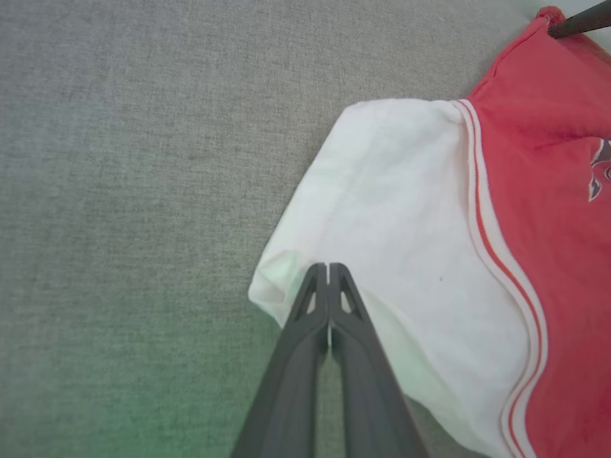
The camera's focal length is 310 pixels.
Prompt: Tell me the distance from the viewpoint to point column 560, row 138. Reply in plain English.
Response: Along the camera's viewing axis, point column 560, row 138 is 16.3 centimeters out.

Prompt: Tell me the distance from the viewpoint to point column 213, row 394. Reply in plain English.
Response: Along the camera's viewing axis, point column 213, row 394 is 10.1 centimeters out.

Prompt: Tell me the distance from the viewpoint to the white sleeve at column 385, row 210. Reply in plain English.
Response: Along the camera's viewing axis, the white sleeve at column 385, row 210 is 12.6 centimeters out.

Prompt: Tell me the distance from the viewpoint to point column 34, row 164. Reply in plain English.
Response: Along the camera's viewing axis, point column 34, row 164 is 10.6 centimeters out.

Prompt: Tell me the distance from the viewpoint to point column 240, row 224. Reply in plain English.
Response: Along the camera's viewing axis, point column 240, row 224 is 11.5 centimeters out.

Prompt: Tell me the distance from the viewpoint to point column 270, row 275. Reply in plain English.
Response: Along the camera's viewing axis, point column 270, row 275 is 11.1 centimeters out.

